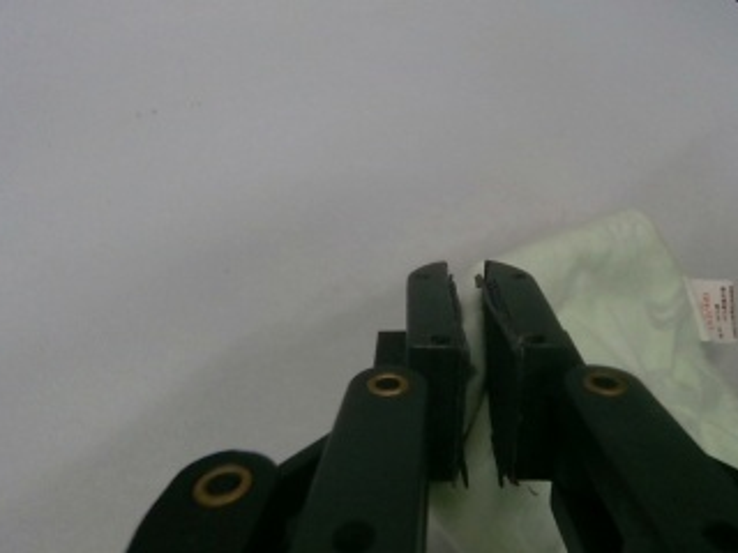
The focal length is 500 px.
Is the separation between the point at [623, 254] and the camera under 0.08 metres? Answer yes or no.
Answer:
No
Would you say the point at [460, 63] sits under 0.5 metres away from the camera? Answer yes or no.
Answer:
Yes
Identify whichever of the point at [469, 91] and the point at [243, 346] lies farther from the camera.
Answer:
The point at [469, 91]
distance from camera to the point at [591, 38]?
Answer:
0.298 metres
